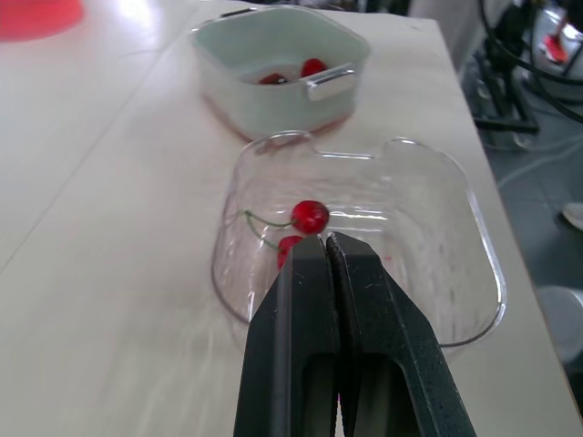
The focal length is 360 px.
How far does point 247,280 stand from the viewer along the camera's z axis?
250 mm

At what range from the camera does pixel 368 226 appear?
0.29 metres

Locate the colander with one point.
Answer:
(273, 52)

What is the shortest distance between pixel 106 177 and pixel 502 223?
1.139 ft

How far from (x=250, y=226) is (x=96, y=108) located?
0.25 meters

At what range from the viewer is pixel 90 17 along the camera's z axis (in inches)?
21.33

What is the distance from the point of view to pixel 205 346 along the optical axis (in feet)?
0.72

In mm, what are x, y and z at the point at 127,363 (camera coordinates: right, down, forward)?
(-99, 86, 213)

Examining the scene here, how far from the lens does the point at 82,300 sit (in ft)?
0.78

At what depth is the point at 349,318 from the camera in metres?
0.06

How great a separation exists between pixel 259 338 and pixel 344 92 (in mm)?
321

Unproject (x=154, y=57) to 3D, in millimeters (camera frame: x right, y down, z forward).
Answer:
(-182, -213, 465)

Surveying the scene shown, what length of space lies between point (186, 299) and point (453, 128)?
0.33 metres

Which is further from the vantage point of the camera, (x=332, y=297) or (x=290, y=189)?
(x=290, y=189)

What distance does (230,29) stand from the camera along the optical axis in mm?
393

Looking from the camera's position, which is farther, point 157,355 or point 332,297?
point 157,355

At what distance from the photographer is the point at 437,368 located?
0.06 meters

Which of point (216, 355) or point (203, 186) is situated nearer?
point (216, 355)
